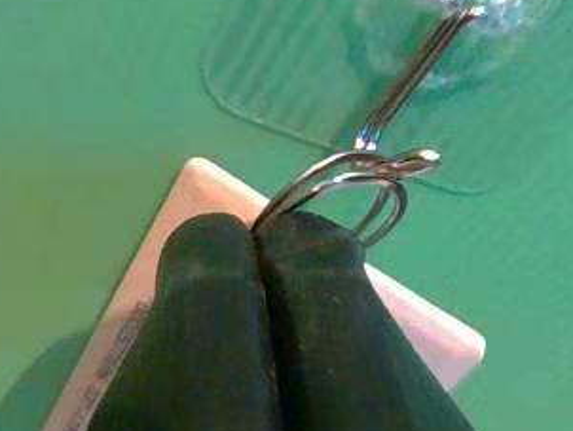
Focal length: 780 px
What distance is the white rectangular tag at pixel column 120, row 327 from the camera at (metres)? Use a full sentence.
The z-distance from the camera to the white rectangular tag at pixel column 120, row 327 is 0.139m.

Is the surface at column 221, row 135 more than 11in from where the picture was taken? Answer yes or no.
no

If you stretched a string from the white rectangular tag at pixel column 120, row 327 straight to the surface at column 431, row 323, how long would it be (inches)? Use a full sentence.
distance from the white rectangular tag at pixel column 120, row 327 to the surface at column 431, row 323 is roughly 2.2in

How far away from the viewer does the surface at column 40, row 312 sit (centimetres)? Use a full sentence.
Looking through the camera, the surface at column 40, row 312 is about 14.0cm away.

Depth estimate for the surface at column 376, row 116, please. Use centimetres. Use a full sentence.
The depth of the surface at column 376, row 116 is 11.7cm.

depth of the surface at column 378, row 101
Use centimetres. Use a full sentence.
The z-distance from the camera to the surface at column 378, row 101 is 11.7cm.

